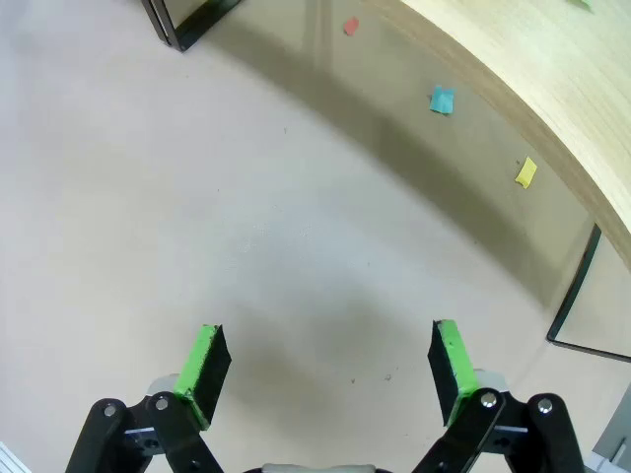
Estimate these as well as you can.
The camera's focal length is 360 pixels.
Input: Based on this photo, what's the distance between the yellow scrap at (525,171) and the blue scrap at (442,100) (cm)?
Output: 9.4 centimetres
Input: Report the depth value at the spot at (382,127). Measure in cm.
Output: 25.2 centimetres
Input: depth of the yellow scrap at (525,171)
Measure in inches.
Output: 10.3 inches
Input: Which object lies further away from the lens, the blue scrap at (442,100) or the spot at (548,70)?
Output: the blue scrap at (442,100)
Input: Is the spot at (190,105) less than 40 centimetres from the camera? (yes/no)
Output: yes
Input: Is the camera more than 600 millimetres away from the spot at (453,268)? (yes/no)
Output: no
